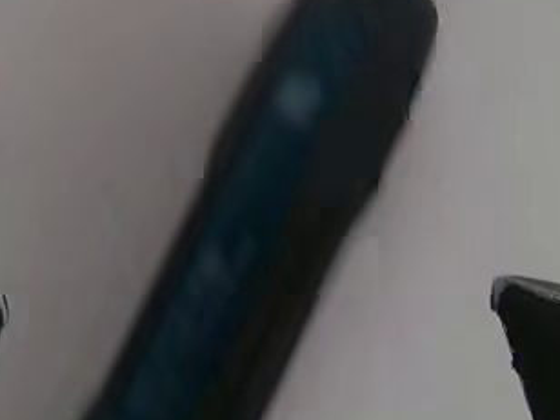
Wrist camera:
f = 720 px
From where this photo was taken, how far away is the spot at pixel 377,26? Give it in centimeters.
About 16.3 cm
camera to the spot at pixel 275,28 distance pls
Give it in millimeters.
About 176 mm
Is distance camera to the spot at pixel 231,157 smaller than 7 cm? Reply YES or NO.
NO
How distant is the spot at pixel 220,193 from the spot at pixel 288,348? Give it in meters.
About 0.037 m
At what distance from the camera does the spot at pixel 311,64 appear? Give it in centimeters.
About 16.0 cm
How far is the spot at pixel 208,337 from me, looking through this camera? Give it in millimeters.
About 145 mm
